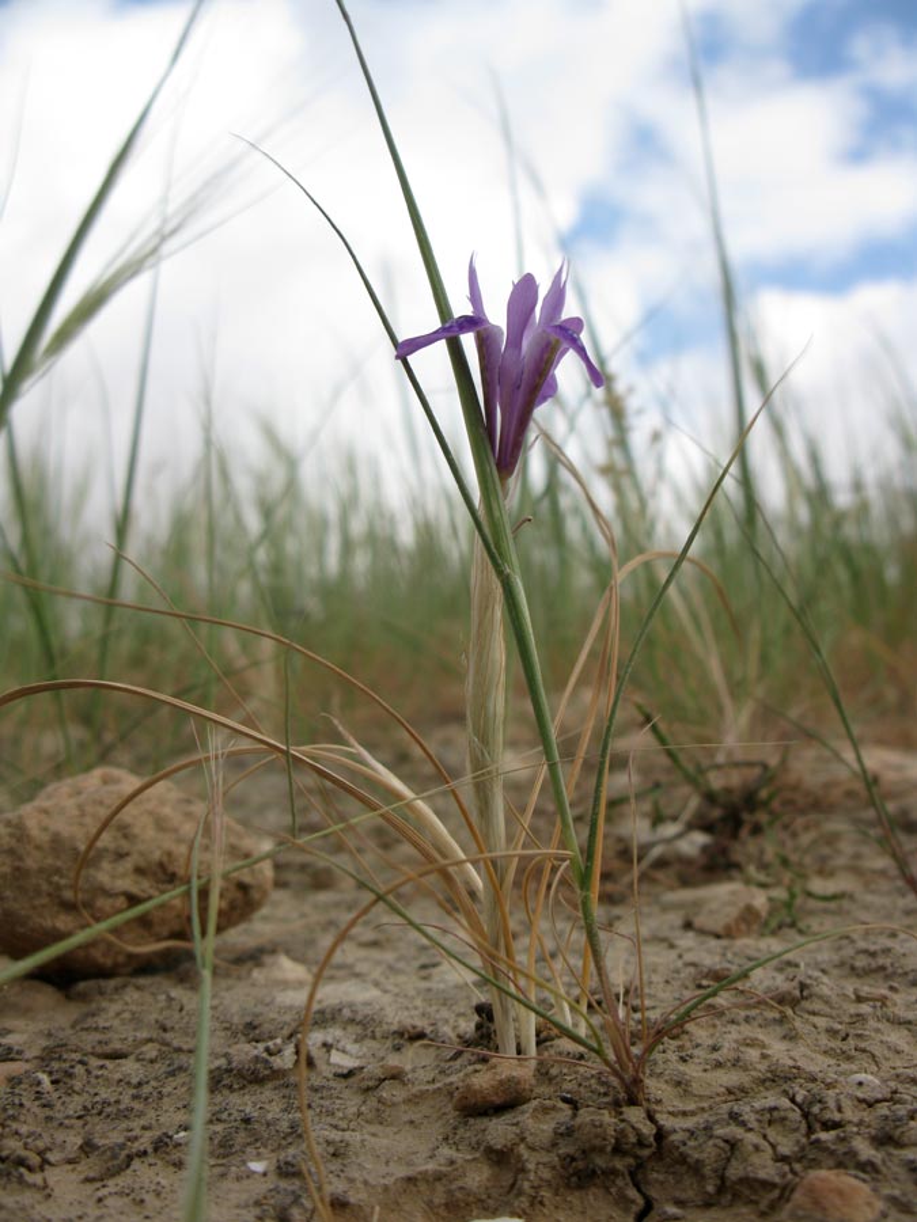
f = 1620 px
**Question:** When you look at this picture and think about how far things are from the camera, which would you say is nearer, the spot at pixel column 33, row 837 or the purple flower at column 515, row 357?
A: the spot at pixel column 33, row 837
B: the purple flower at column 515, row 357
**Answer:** B

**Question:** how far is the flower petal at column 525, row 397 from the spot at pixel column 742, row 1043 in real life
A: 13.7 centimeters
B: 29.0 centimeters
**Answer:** A

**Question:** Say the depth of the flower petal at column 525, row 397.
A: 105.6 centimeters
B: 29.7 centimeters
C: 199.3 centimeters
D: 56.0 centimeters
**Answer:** B

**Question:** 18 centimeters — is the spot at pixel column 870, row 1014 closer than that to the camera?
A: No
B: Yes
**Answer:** A

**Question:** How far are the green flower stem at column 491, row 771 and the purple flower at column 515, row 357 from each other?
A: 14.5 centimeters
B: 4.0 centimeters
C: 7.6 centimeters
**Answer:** C

